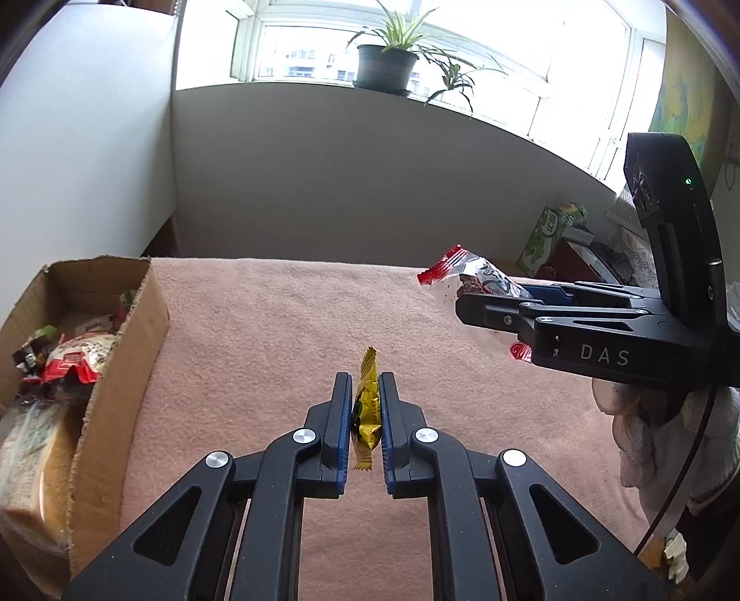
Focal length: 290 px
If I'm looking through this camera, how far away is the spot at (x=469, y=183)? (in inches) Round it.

That's 28 in.

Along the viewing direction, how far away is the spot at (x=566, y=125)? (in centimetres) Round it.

Maybe 125 cm.

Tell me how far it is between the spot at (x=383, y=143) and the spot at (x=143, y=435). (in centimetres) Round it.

approx 70 cm

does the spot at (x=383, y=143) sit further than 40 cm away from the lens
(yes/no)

yes

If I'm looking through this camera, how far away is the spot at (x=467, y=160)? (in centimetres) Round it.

Roughly 67 cm from the viewpoint.

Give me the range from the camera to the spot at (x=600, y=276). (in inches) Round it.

Close to 27 in.

